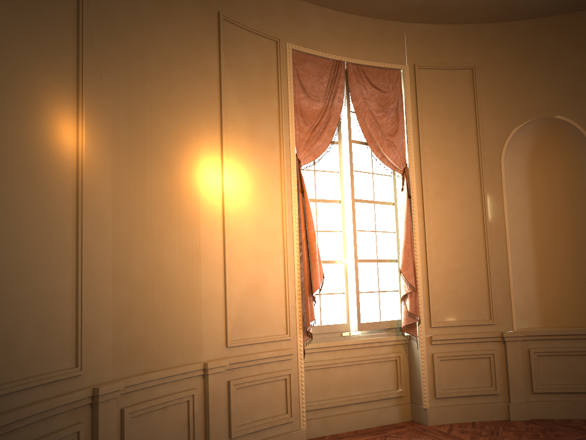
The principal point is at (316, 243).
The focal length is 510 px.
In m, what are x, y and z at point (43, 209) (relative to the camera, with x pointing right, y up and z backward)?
(-1.44, 0.18, -2.68)

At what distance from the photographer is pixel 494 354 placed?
5244 mm

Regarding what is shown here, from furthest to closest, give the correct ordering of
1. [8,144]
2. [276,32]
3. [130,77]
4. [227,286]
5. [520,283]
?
[520,283] > [276,32] > [227,286] > [130,77] > [8,144]

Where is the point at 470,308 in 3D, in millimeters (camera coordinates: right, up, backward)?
(1607, -679, -5307)

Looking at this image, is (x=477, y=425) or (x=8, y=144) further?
(x=477, y=425)

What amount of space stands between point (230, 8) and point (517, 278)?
4.04 m

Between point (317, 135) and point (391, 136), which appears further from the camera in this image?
point (391, 136)

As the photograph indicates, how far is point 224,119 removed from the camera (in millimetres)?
4234

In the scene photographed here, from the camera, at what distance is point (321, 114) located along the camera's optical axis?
494cm

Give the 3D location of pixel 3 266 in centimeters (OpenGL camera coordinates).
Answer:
(-147, -11, -238)

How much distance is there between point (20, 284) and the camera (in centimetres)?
249

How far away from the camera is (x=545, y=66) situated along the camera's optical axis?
549cm

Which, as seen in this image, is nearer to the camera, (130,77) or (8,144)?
(8,144)

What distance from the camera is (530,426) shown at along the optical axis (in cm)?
491

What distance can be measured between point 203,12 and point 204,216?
1700 mm

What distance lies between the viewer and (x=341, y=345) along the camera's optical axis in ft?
16.5

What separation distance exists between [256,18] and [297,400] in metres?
3.48

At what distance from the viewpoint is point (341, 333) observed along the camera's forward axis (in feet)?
16.7

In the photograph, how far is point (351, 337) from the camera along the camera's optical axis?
16.8 ft

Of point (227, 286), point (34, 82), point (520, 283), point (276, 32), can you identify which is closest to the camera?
point (34, 82)

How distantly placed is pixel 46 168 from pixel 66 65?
25.7 inches

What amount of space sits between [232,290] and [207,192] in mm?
822

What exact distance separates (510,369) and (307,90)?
11.4ft
